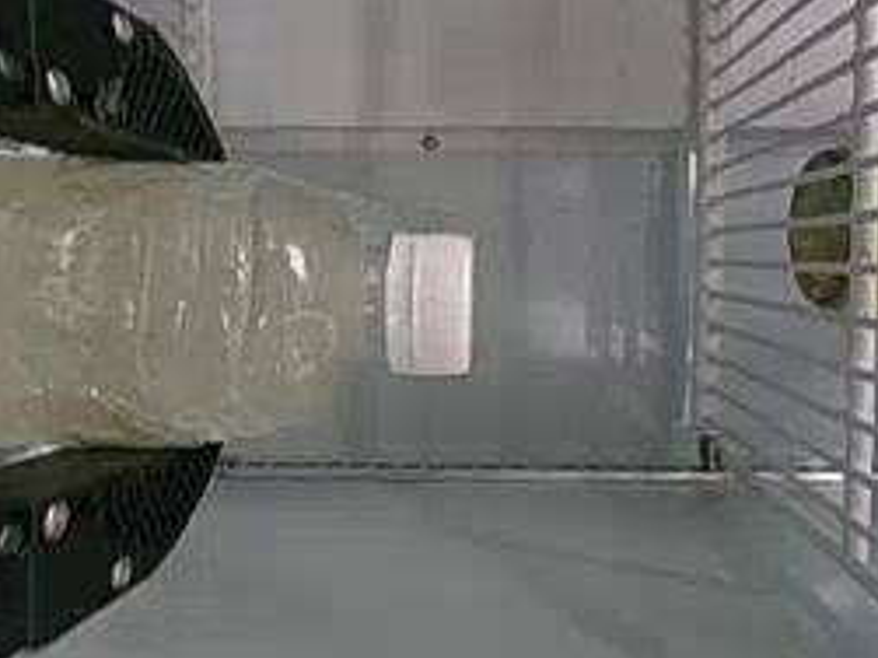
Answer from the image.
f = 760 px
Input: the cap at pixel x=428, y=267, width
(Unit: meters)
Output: 0.017 meters
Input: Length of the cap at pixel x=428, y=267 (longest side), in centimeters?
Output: Best guess, 2.9 centimeters.
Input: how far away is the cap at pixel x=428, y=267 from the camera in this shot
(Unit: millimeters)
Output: Estimated at 156 millimeters.
